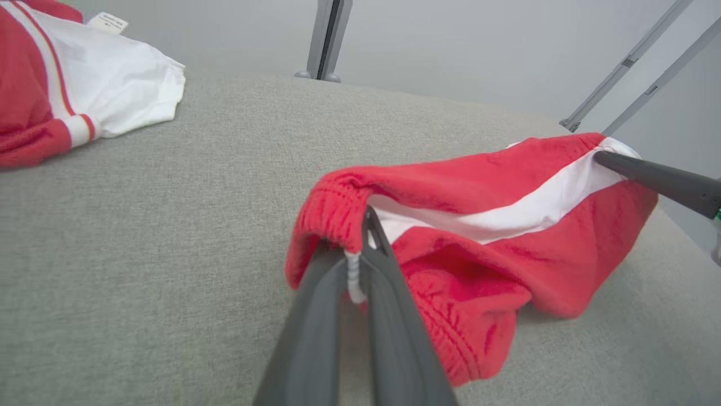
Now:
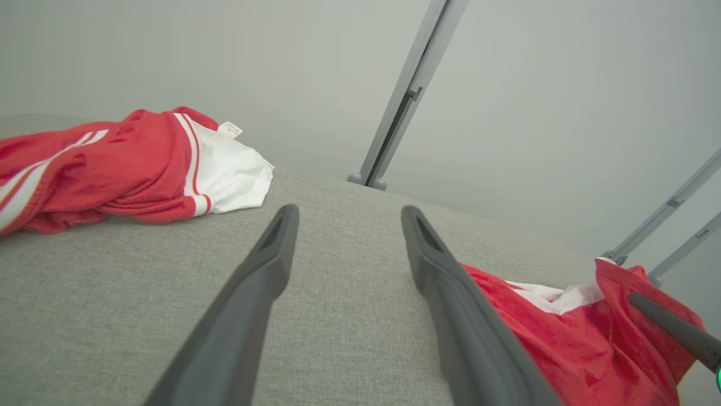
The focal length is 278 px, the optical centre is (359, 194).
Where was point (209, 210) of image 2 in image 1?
[95, 134]
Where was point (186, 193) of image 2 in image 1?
[55, 115]
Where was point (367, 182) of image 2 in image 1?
[317, 77]
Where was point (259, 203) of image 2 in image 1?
[170, 115]
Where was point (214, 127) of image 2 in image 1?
[78, 19]
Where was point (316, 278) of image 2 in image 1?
[266, 194]
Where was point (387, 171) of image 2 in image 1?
[337, 63]
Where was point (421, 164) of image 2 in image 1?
[376, 50]
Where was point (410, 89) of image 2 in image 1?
out of view
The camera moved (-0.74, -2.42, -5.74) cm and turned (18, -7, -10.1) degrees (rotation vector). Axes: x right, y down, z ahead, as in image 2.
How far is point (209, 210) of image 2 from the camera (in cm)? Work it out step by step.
Match in image 1: (95, 134)
Lens distortion: too large to triangulate
Estimated depth ≈ 27.4 cm
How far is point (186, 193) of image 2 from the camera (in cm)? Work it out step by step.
Match in image 1: (55, 115)
Lens distortion: too large to triangulate
Estimated depth ≈ 27.2 cm
